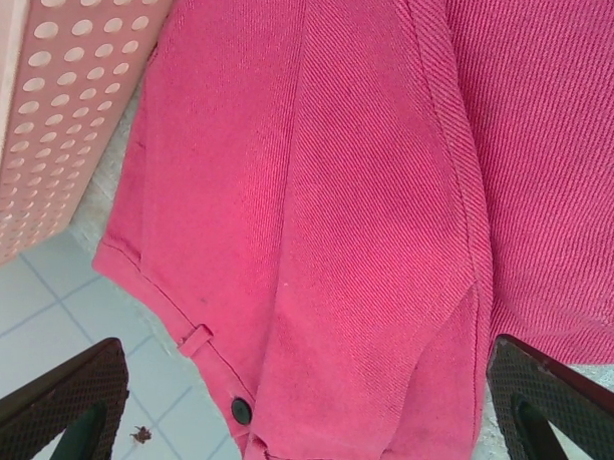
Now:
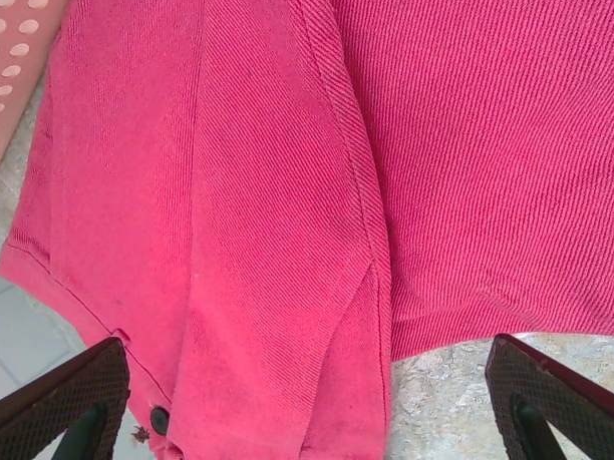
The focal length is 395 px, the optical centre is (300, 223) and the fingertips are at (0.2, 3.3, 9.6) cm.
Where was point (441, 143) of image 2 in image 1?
[564, 170]
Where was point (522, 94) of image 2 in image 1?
out of view
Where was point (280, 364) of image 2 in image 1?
[370, 375]
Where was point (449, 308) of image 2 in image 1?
[556, 332]
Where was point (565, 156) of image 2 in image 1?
out of view
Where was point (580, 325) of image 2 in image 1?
out of view
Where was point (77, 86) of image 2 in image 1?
[171, 100]
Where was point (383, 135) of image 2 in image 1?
[494, 158]
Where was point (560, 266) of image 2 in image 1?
out of view
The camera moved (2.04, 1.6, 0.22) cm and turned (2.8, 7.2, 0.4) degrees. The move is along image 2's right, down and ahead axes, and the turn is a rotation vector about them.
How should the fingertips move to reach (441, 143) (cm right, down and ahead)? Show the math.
Match in image 1: (564, 170)
Lens distortion: small
Corrected for the turn = (564, 170) rotated by (-2.8, -7.2, -0.4) degrees = (496, 191)
Disparity in x = 496 - 441 = 55 px
Pixels from centre = 496 - 300 = 196 px
Depth = (focal length × move right - pixels from centre × move ahead) / disparity = (395 × 2.04 - 196 × 0.22) / 55 = (805.8 - 43.12) / 55 = 762.68 / 55 = 13.9 cm
Right of the camera = (x - centre x) × depth / focal length = (441 - 300) × 13.9 / 395 = 5.0 cm
Down from the camera = (y - centre y) × depth / focal length = (143 - 223) × 13.9 / 395 = -2.8 cm
Offset = (right, down, depth) - fingertips = (5.0, -2.8, 13.9) - (0.2, 3.3, 9.6) = (4.8, -6.1, 4.3) cm
Between the fingers? no
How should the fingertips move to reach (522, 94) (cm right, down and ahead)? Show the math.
Match in image 1: out of view, so can't triangulate
Depth ≈ 12.3 cm
Right of the camera = (x - centre x) × depth / focal length = (522 - 300) × 12.3 / 395 = 6.9 cm
Down from the camera = (y - centre y) × depth / focal length = (94 - 223) × 12.3 / 395 = -4.0 cm
Offset = (right, down, depth) - fingertips = (6.9, -4.0, 12.3) - (0.2, 3.3, 9.6) = (6.7, -7.3, 2.7) cm
Between the fingers? no
